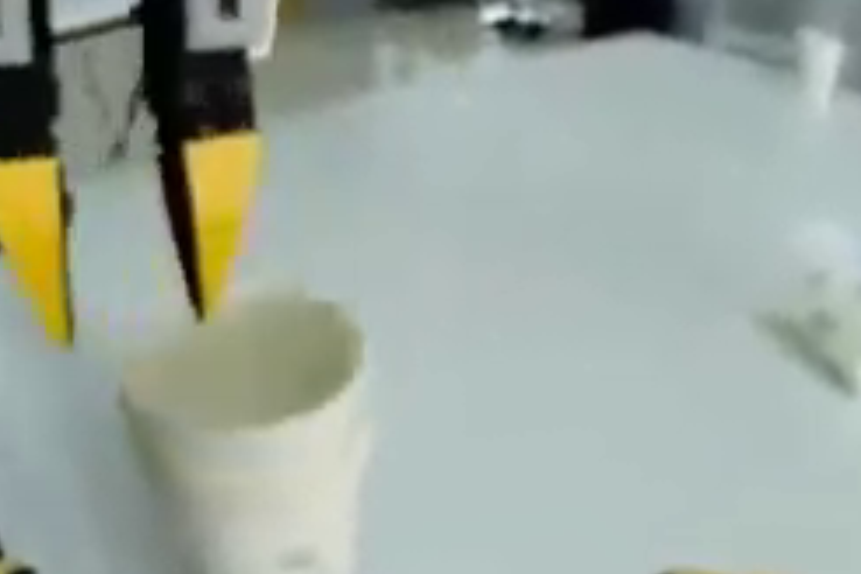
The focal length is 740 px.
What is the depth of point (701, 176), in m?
0.612
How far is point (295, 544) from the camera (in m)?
0.207
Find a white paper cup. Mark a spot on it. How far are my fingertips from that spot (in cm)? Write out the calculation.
Where the fingertips would meet: pixel (398, 556), depth ≈ 12.8 cm
White paper cup: pixel (271, 530), depth ≈ 20.1 cm
Forward = object depth - fingertip depth = 20.1 - 12.8 = 7.3 cm
Right of the fingertips ≈ -3.0 cm
Down from the fingertips ≈ 2.3 cm
Distance = √(forward² + right² + down²) = √(7.3² + (-3.0)² + 2.3²) = 8.2 cm
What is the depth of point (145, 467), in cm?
20.5
